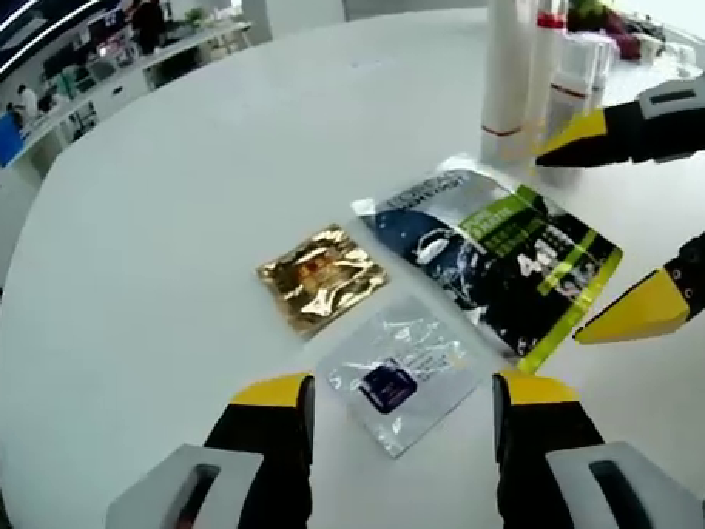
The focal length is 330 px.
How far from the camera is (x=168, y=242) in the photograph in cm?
24.7

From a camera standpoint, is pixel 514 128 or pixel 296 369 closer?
pixel 296 369

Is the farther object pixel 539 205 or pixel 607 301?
pixel 539 205

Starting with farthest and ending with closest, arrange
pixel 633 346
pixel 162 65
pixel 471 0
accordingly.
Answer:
pixel 162 65 > pixel 471 0 > pixel 633 346

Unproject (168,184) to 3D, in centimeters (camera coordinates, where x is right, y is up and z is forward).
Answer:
(-20.6, 8.3, 31.2)

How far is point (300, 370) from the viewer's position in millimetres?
163

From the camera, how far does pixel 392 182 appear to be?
25.0 centimetres

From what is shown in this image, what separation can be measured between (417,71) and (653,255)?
16.16 inches

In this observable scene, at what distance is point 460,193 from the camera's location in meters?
0.23

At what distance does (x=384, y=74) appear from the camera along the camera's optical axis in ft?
1.40

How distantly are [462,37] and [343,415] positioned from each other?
2.555ft

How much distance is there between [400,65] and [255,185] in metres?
0.35

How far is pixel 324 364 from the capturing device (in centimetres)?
16.3

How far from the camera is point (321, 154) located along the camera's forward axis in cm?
29.3

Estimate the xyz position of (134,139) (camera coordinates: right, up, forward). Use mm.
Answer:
(-394, 205, 452)

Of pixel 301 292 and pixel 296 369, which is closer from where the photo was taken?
pixel 296 369

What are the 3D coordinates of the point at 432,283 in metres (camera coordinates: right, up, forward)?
(0.046, -0.011, 0.184)

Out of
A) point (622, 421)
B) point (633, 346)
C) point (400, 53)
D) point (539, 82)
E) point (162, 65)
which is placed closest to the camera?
point (622, 421)

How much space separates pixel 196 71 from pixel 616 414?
1.04m

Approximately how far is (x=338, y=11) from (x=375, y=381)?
2.99 m

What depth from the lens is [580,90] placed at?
0.16m

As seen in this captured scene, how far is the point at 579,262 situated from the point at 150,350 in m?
0.28

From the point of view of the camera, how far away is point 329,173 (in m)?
0.27
